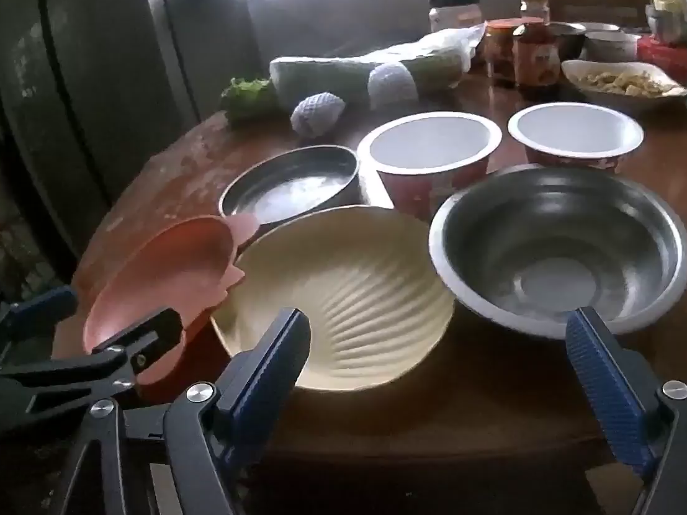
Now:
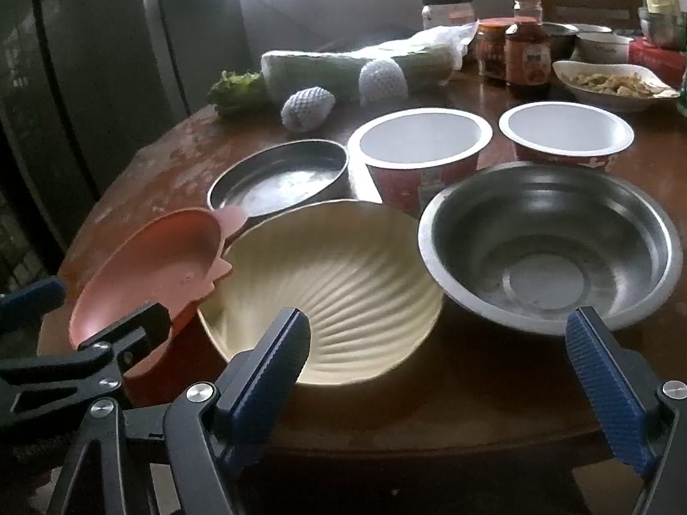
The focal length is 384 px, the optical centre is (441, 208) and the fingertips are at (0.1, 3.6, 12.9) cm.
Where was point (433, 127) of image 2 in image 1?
[443, 131]
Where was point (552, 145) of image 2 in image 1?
[561, 147]
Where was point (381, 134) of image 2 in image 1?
[391, 139]
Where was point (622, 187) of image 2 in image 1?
[632, 189]
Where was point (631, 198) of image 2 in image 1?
[641, 199]
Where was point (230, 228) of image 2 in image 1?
[242, 236]
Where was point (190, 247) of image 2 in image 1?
[203, 254]
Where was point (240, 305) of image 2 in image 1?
[253, 312]
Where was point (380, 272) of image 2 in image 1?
[391, 278]
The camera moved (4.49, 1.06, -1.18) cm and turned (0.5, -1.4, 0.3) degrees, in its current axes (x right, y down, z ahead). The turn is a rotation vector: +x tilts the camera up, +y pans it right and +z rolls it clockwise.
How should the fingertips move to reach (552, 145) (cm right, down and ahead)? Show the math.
Match in image 1: (561, 147)
Lens distortion: too large to triangulate
Estimated depth ≈ 34.1 cm
Right of the camera ≈ 10.2 cm
Down from the camera ≈ -5.8 cm
Offset = (right, down, depth) - fingertips = (10.2, -5.8, 34.1) - (0.1, 3.6, 12.9) = (10.1, -9.4, 21.2) cm
If I closed now, would that point be between the fingertips? no
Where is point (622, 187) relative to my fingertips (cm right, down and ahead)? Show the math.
Match in image 1: (632, 189)
Lens distortion: too large to triangulate
Estimated depth ≈ 23.0 cm
Right of the camera ≈ 11.8 cm
Down from the camera ≈ -1.4 cm
Offset = (right, down, depth) - fingertips = (11.8, -1.4, 23.0) - (0.1, 3.6, 12.9) = (11.7, -5.0, 10.1) cm
If I closed now, would that point be between the fingertips? no
